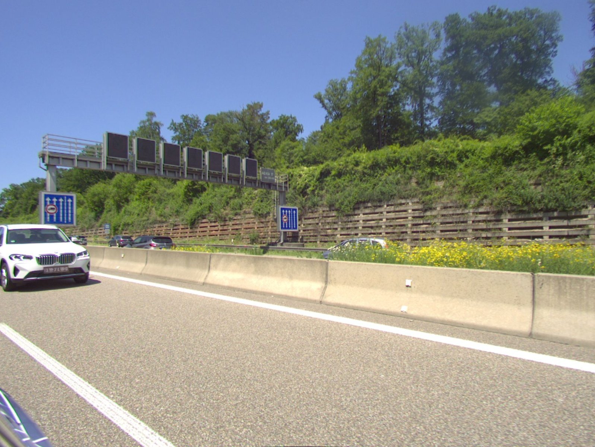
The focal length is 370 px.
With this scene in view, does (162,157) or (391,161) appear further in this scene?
(391,161)

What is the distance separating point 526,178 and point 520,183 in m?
0.47

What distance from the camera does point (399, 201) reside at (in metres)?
31.4

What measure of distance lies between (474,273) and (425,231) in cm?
2544

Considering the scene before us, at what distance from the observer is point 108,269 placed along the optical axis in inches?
540

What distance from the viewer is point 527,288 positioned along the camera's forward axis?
4.94 meters

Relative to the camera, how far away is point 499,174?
26701 mm

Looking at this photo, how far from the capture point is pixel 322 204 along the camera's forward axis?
122 feet

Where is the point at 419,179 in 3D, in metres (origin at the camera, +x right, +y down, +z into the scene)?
(10.18, -3.55, 30.86)

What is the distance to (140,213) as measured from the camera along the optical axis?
2542 inches

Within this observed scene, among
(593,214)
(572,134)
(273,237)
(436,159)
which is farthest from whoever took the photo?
(273,237)

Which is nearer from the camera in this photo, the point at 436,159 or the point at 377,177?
the point at 436,159

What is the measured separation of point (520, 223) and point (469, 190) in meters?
4.37

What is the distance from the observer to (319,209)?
37251 millimetres

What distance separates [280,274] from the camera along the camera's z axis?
315 inches

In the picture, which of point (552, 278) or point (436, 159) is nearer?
point (552, 278)

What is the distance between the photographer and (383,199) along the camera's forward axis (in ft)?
107

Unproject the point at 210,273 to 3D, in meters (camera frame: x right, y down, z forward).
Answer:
(-2.26, 1.27, 9.70)

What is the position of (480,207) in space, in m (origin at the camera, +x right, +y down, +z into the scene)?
(13.43, -1.16, 27.03)

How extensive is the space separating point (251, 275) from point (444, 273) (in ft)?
14.8

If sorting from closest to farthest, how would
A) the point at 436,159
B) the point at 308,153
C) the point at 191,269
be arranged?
1. the point at 191,269
2. the point at 436,159
3. the point at 308,153

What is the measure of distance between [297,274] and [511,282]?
3.95 m

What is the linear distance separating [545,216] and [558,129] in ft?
18.9
